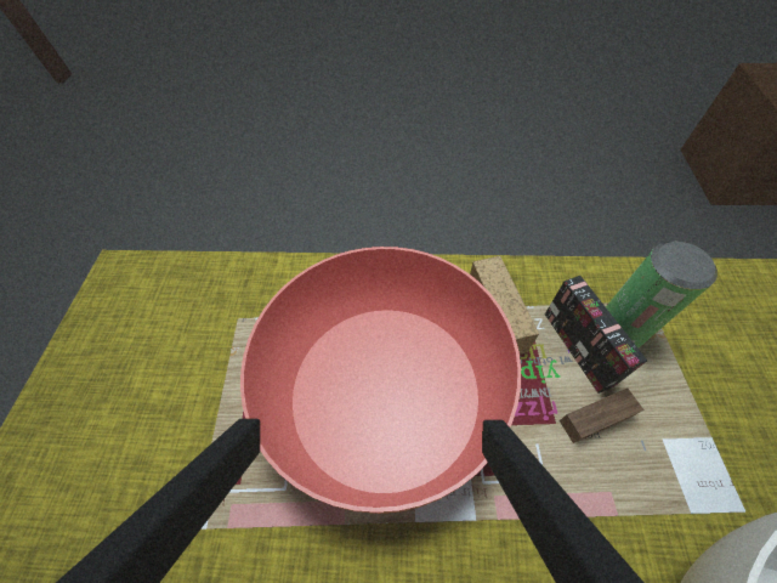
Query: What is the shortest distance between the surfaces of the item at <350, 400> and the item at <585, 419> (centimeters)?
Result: 7.0 centimeters
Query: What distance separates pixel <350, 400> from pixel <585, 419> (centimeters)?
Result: 23.5 centimeters
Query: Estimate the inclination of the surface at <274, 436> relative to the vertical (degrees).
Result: 11°
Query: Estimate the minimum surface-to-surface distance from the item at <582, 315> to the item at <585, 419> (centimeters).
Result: 0.8 centimeters
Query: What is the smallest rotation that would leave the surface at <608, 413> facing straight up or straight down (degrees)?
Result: 0°
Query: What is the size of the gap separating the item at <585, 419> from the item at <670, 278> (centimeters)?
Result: 5.1 centimeters
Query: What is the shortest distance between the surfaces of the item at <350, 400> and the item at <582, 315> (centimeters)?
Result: 9.1 centimeters
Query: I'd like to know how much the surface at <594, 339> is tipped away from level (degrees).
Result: 90°
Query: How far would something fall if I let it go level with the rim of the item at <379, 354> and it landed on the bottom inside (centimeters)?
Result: 9.4 centimeters
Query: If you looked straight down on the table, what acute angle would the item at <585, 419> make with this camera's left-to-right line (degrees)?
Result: 21°
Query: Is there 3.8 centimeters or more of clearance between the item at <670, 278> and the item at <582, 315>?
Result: no
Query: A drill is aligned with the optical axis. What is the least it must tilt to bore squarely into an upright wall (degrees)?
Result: 57°
